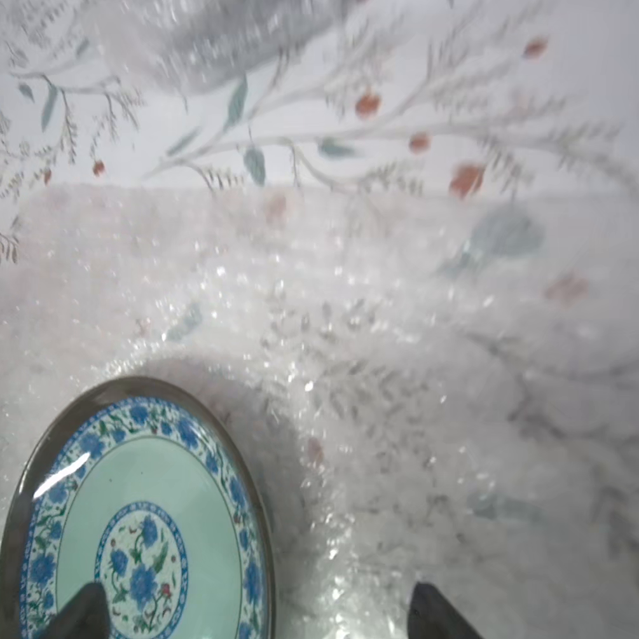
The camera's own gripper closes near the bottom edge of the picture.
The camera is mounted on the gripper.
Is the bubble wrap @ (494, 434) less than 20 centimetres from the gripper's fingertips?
yes
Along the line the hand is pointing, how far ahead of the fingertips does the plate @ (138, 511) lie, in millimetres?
80 millimetres
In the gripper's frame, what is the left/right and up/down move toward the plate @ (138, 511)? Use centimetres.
left: 5.5 centimetres, down: 5.0 centimetres
